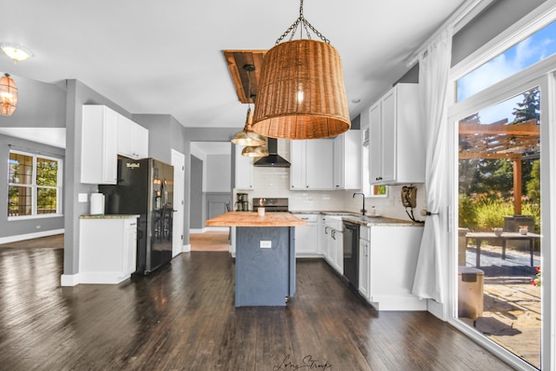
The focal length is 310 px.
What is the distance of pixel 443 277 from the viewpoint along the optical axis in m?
2.91

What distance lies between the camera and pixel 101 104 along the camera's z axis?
14.8 feet

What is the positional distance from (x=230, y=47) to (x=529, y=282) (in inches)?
126

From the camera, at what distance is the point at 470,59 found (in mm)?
2632

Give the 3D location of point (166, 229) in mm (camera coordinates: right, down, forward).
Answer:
(-1869, 738, 5095)

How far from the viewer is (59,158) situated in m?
8.62

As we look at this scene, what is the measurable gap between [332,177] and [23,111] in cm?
632

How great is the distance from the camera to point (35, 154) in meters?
7.82

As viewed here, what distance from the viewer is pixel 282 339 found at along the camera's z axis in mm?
2521

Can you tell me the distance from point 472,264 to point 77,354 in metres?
3.20

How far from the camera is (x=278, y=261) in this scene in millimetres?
3349

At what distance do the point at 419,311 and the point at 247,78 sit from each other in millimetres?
3332

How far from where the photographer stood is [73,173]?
3918 millimetres

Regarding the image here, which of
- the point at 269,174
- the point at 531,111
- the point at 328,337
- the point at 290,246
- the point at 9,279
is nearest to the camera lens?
the point at 531,111

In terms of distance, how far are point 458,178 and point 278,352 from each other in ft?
7.21

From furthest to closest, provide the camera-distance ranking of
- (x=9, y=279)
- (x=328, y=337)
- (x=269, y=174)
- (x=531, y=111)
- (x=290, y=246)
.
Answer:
(x=269, y=174) → (x=9, y=279) → (x=290, y=246) → (x=328, y=337) → (x=531, y=111)

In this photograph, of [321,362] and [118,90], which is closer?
[321,362]

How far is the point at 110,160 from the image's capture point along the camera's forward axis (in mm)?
4244

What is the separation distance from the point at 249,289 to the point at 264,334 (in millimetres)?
732

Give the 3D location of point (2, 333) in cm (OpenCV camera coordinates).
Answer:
(-232, 124, 256)

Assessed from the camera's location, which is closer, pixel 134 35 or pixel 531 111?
pixel 531 111

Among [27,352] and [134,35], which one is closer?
[27,352]

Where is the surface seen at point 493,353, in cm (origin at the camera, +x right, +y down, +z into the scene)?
(159, 124, 231)
